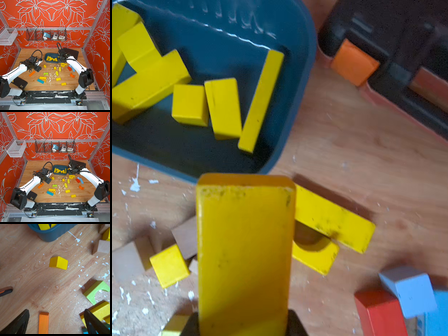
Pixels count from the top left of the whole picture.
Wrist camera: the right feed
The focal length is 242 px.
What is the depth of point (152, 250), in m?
0.254
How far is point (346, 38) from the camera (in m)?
0.202
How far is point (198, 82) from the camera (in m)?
0.257
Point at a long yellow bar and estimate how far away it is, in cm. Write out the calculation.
Position in the image: (244, 244)
Edges: (198, 290), (289, 290)
Size in the image = 289 - 198 = 91 px
Real size: about 2.9 cm
Distance from the camera = focal length * real size / size in the image = 242 * 2.9 / 91 = 7.7 cm
